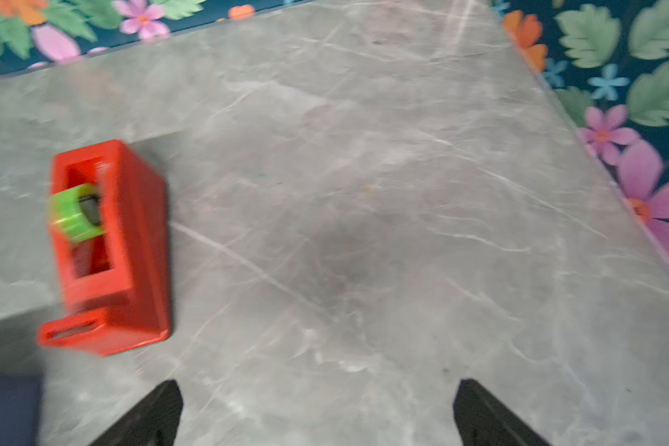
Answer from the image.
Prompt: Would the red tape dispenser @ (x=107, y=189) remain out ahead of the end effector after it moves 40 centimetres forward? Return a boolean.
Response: False

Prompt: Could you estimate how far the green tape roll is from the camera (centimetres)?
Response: 20.2 centimetres.

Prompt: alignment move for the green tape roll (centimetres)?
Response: 17.4 centimetres left, 1.5 centimetres up.

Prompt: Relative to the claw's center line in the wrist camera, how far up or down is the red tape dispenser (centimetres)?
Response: 2.1 centimetres up.

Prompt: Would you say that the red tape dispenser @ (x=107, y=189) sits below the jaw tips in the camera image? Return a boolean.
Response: False.

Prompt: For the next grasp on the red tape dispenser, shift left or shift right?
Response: Left.

